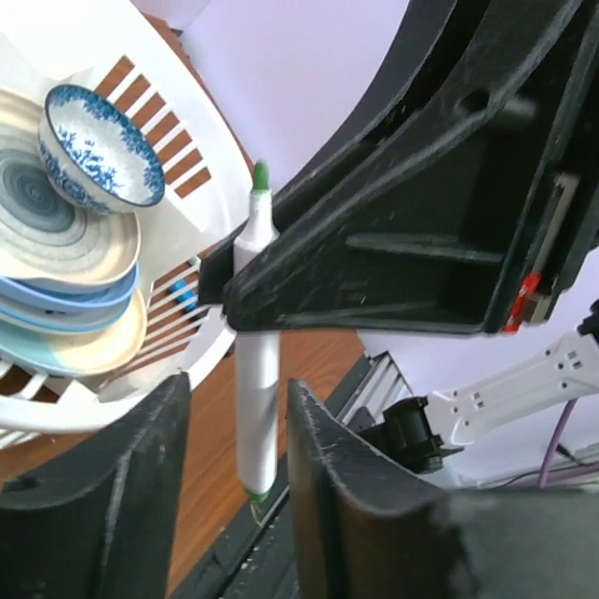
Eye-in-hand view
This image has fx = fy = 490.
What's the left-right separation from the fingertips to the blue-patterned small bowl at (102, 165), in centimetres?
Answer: Left by 13.8 centimetres
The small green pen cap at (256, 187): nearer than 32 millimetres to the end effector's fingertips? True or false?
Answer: False
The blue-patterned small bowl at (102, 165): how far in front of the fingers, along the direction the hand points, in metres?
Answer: About 0.316 metres
